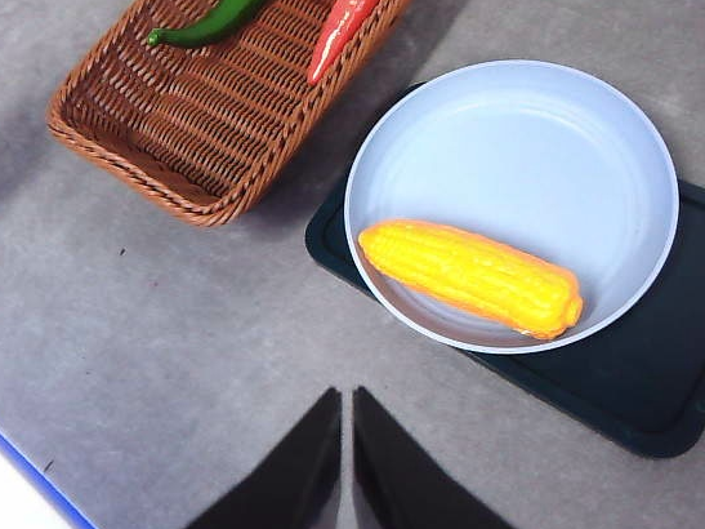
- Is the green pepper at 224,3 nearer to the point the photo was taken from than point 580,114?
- No
